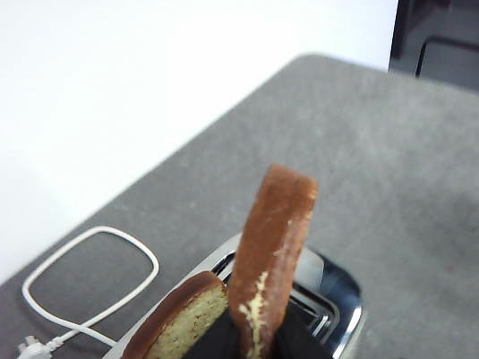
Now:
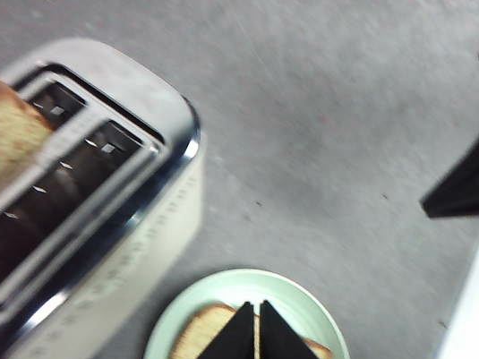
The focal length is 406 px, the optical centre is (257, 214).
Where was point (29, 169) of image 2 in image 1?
hidden
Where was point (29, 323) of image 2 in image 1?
out of view
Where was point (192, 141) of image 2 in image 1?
[356, 308]
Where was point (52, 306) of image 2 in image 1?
out of view
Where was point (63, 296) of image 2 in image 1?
out of view
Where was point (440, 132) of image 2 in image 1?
out of view
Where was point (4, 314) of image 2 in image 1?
out of view
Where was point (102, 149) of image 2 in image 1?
hidden
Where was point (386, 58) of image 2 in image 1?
out of view
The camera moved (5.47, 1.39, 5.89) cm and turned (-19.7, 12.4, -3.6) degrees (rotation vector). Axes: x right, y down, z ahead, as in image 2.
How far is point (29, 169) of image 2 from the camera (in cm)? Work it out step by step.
Same point in image 1: hidden, so can't triangulate
Depth ≈ 28.4 cm
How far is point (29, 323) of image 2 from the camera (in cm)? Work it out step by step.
Same point in image 1: out of view, so can't triangulate
Depth ≈ 24.1 cm
